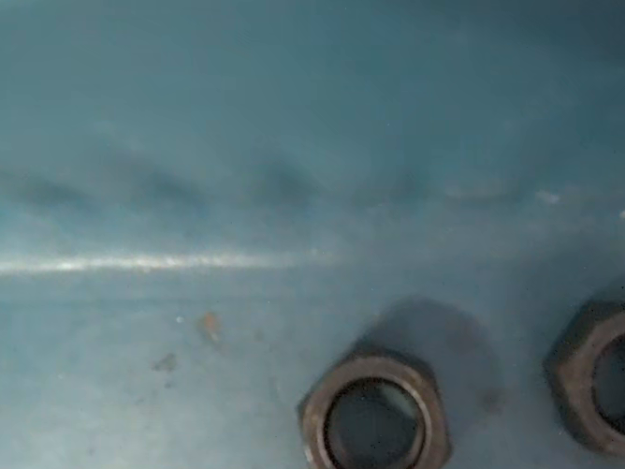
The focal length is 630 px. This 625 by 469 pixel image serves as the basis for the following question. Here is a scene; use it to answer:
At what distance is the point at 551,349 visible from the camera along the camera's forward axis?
0.097 metres

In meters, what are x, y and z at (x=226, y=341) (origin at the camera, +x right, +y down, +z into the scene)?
(-0.013, 0.017, 0.102)

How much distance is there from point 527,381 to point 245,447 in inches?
1.85

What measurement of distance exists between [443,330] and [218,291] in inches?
1.44

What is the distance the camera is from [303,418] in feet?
0.297

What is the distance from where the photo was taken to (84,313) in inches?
4.10

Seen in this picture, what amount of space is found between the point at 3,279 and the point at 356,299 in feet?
0.185

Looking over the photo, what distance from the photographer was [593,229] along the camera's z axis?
0.319ft

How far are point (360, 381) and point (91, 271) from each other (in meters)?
0.046

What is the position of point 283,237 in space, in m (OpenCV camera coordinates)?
(-0.004, 0.001, 0.101)

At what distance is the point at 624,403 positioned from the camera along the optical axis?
3.67 inches

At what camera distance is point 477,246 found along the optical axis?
98mm

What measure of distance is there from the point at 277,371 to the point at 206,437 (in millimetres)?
16

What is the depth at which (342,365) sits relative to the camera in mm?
90

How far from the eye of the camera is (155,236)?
102 mm

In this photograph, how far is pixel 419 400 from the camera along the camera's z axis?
3.48 inches

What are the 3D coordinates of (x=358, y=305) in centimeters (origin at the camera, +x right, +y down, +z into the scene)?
(0.8, 1.1, 10.0)
